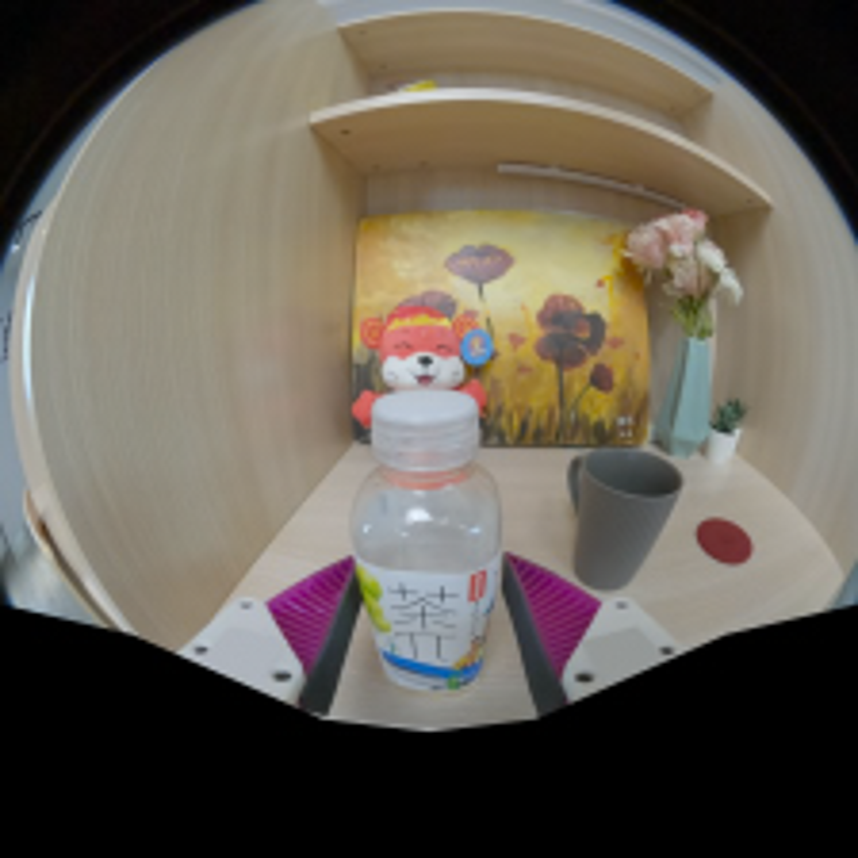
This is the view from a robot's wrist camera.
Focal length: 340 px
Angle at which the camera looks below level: 20 degrees
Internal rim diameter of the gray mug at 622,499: 8.3 centimetres
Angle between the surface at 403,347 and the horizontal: 58 degrees
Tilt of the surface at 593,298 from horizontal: 77 degrees
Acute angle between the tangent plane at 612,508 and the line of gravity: 7 degrees
